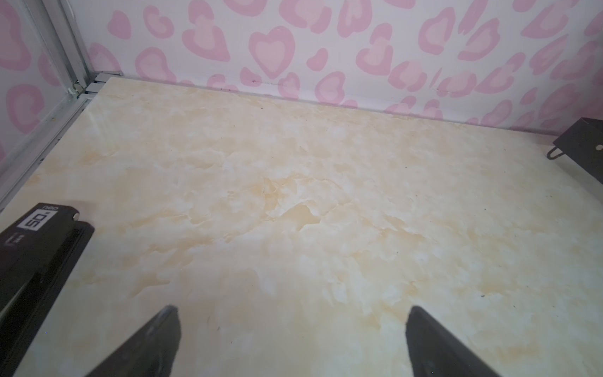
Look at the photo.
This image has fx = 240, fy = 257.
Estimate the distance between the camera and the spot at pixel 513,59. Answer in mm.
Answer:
about 444 millimeters
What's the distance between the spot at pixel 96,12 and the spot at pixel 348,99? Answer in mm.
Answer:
about 405 millimeters
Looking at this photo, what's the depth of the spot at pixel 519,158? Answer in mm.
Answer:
about 443 millimeters
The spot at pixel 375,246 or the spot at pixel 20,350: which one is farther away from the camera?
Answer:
the spot at pixel 375,246
